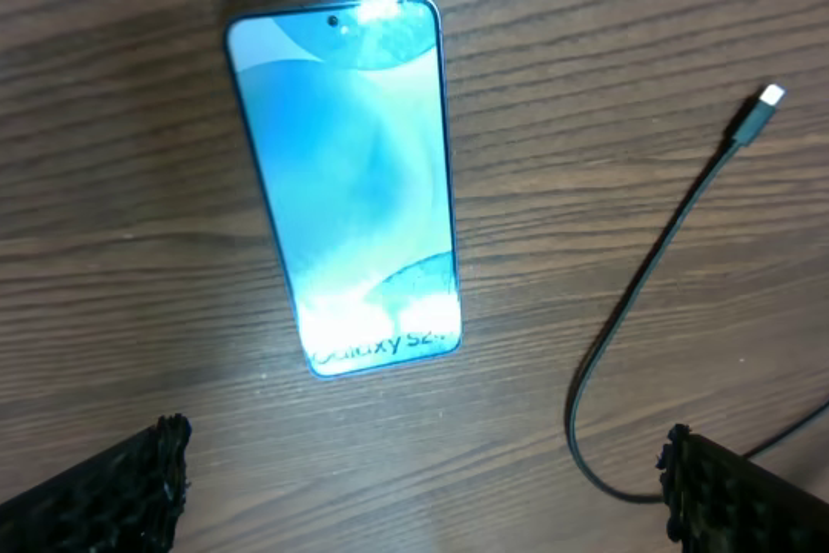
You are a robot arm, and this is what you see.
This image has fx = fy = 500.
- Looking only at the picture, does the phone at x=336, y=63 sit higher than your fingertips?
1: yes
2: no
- 1
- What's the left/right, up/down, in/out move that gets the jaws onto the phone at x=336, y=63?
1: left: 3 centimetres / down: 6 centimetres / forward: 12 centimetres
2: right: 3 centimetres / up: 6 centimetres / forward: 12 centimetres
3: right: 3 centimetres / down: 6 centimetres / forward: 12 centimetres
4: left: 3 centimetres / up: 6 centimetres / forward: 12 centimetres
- 4
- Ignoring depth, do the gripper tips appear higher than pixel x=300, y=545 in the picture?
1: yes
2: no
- 1
